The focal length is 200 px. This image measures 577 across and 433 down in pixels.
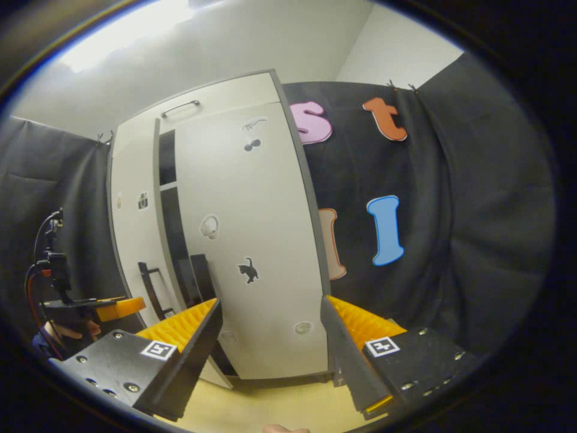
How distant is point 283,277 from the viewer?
33.5 cm

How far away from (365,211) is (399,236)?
19.4 cm

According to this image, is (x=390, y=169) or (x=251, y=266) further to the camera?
(x=390, y=169)

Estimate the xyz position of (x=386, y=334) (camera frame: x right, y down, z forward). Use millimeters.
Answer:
(58, 74, 79)

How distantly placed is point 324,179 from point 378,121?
1.332 ft

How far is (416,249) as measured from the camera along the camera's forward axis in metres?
0.666

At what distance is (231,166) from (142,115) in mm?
407

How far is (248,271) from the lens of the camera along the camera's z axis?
0.336m

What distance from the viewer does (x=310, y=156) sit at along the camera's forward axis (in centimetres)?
66.6

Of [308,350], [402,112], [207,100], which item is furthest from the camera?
[402,112]

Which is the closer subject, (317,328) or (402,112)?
(317,328)

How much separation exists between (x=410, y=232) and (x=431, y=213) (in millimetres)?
143

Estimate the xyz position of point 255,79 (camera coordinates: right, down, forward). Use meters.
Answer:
(-0.074, -0.411, 0.380)

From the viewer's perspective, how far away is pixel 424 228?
657 mm

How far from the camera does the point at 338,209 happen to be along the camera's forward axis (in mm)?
672

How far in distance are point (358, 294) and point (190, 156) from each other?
2.579ft

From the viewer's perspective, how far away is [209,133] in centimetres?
35.7

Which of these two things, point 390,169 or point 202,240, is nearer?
point 202,240

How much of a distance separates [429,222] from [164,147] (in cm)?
100.9

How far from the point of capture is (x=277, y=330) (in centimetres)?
32.9

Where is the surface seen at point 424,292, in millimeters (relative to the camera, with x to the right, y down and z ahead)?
(661, 396, 677)

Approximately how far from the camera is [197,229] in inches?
13.41

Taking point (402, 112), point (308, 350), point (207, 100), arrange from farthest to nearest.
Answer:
point (402, 112)
point (207, 100)
point (308, 350)
